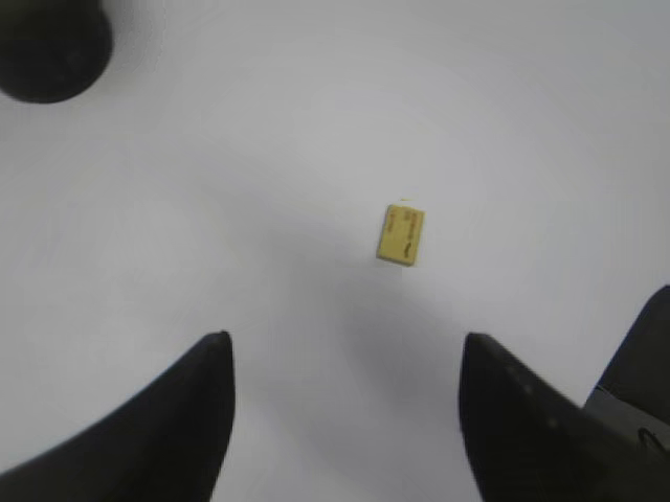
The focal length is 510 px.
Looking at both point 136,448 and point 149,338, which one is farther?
point 149,338

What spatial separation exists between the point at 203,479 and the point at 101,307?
208mm

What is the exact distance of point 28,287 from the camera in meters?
0.280

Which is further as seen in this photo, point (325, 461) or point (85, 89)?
point (85, 89)

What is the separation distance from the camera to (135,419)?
0.081 meters

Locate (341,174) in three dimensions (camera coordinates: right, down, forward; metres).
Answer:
(0.004, -0.035, 0.308)

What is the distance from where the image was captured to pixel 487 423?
0.101 m

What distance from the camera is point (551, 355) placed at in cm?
29.3

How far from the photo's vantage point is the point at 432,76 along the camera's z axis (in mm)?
328

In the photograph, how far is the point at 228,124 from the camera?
0.311 metres

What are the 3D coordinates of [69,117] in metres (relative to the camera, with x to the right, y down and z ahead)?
(-0.156, -0.068, 0.305)

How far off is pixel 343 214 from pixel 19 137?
0.192 meters

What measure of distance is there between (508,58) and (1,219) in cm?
31.8

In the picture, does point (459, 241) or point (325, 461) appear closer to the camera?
point (325, 461)

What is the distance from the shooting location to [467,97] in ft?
1.069

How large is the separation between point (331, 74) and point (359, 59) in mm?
21

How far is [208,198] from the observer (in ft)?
0.981

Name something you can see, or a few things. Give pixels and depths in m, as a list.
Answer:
- eraser (402, 234): 0.290 m
- pen holder (47, 40): 0.270 m
